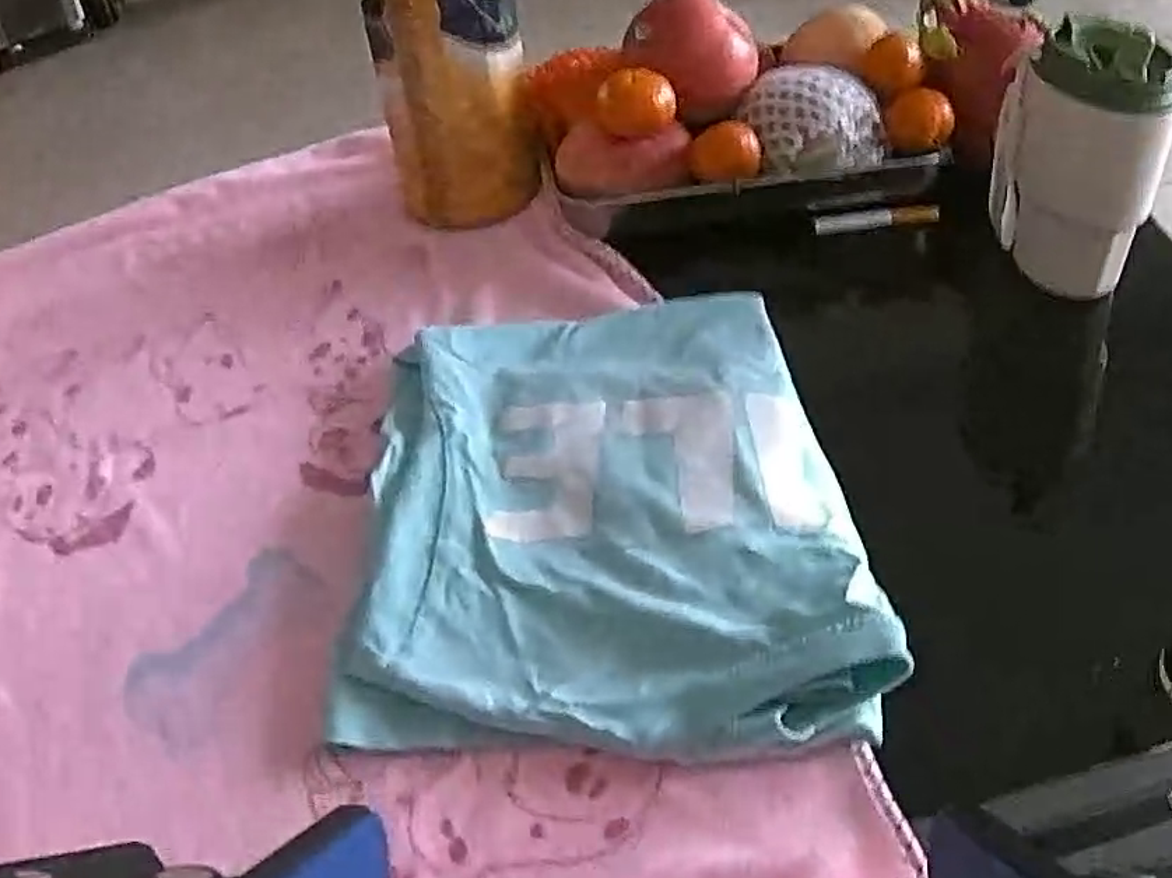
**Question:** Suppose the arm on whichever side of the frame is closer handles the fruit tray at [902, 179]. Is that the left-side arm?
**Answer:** no

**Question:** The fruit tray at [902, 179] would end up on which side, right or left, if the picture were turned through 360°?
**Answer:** right

